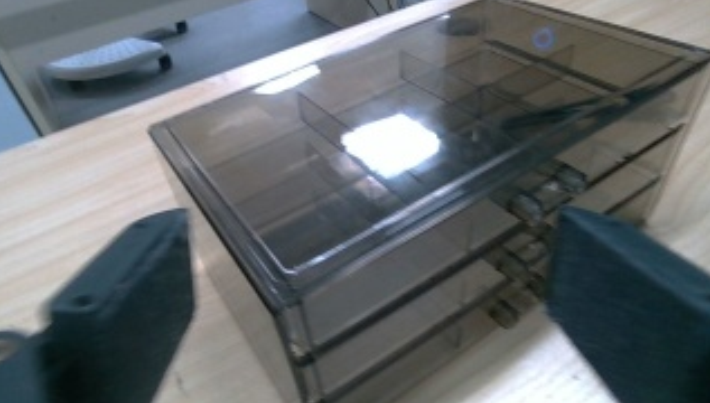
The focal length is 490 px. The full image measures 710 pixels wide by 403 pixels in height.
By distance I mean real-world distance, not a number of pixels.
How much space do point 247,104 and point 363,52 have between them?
79 mm

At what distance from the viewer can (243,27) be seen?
1999 millimetres

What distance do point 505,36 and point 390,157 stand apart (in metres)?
0.17

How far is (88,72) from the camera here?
1.63 metres

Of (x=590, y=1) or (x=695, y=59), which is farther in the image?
(x=590, y=1)

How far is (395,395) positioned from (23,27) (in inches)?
52.18

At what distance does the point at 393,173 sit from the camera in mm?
185

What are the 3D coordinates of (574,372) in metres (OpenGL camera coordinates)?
(0.101, -0.080, -0.231)

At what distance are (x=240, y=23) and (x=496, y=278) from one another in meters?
2.05

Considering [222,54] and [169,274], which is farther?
[222,54]

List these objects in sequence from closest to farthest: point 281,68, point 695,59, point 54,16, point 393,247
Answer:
point 393,247 < point 695,59 < point 281,68 < point 54,16

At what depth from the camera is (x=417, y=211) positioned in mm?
168

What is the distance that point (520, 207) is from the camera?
0.19m

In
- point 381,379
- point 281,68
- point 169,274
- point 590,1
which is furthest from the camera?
point 590,1

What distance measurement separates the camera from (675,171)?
0.33 metres

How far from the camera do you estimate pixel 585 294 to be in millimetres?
83

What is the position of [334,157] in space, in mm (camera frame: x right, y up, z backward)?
(-8, 17, -195)

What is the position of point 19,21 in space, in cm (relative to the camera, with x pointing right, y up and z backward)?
(-81.0, 43.5, -111.4)

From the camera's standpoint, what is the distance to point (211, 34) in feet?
6.47

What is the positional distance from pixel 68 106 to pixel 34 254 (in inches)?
61.71

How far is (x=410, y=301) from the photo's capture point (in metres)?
0.18

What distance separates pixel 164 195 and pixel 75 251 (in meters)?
0.07

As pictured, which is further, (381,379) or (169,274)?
(381,379)
